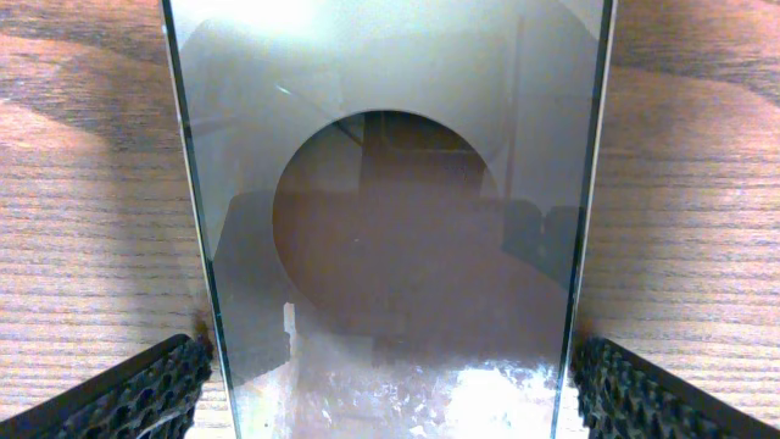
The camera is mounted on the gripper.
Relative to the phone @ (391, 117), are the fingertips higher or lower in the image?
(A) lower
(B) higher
(A) lower
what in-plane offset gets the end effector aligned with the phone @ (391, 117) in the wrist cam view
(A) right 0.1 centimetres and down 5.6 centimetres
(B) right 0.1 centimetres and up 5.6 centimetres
(B) right 0.1 centimetres and up 5.6 centimetres
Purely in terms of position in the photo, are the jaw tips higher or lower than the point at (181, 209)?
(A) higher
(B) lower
(B) lower
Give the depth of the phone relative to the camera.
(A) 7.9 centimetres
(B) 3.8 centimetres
(A) 7.9 centimetres
